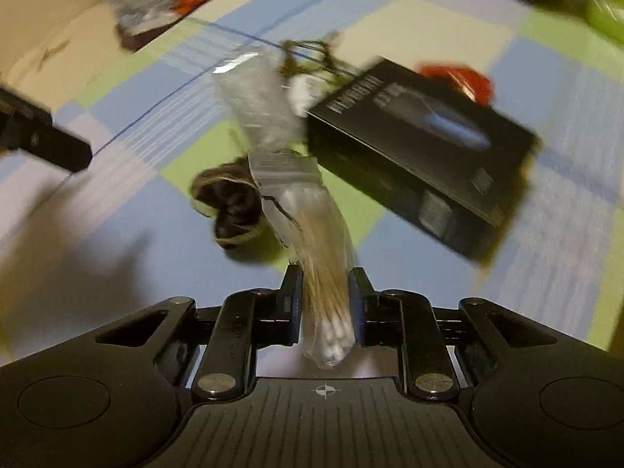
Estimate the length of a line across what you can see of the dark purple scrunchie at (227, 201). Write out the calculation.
True size: about 4.1 cm
Opposite edges: (214, 166), (241, 244)
Size in the image = sqrt((241 - 214)^2 + (244 - 166)^2) = 83 px
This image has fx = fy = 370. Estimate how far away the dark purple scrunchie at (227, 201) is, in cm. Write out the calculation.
Distance from the camera = focal length * true size / size in the image = 370 * 4.1 / 83 = 18.3 cm
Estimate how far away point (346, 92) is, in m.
0.220
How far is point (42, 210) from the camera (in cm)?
23.1
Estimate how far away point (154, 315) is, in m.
0.079
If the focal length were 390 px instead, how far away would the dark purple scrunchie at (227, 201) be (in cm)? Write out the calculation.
Distance from the camera = focal length * true size / size in the image = 390 * 4.1 / 83 = 19.3 cm
